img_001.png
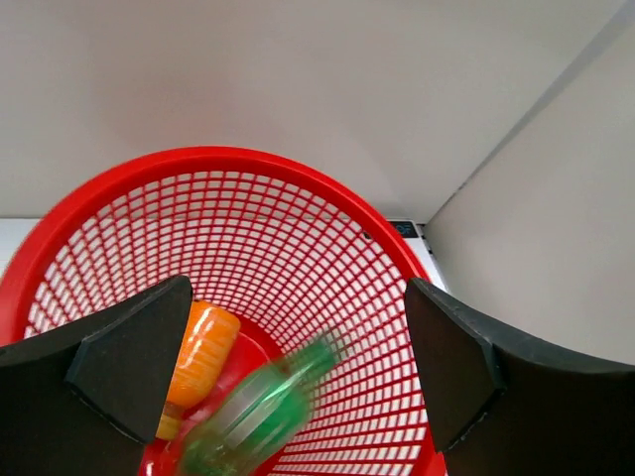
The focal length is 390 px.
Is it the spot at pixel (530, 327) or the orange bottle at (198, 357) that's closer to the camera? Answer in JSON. {"result": "orange bottle at (198, 357)"}
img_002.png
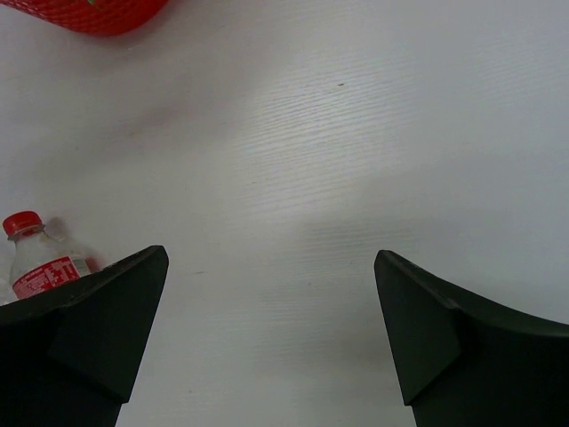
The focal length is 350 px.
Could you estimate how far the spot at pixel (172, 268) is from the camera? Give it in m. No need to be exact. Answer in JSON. {"result_m": 0.33}
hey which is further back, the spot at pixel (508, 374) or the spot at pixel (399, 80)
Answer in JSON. {"result": "spot at pixel (399, 80)"}
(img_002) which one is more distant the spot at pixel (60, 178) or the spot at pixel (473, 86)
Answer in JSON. {"result": "spot at pixel (60, 178)"}
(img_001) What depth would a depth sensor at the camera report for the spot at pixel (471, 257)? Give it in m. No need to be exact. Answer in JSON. {"result_m": 0.65}
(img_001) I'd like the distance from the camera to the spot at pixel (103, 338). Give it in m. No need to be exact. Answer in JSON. {"result_m": 0.09}
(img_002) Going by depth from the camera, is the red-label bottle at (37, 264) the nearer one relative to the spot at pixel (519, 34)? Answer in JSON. {"result": false}
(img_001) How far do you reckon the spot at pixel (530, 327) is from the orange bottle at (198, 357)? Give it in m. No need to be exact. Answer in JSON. {"result_m": 0.47}
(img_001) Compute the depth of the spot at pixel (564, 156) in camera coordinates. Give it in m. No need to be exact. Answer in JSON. {"result_m": 0.53}
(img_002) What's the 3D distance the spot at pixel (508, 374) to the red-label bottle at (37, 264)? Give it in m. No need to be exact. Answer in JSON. {"result_m": 0.36}
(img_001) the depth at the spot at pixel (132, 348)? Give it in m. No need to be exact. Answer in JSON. {"result_m": 0.10}
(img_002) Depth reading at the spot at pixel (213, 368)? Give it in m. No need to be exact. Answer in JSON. {"result_m": 0.33}
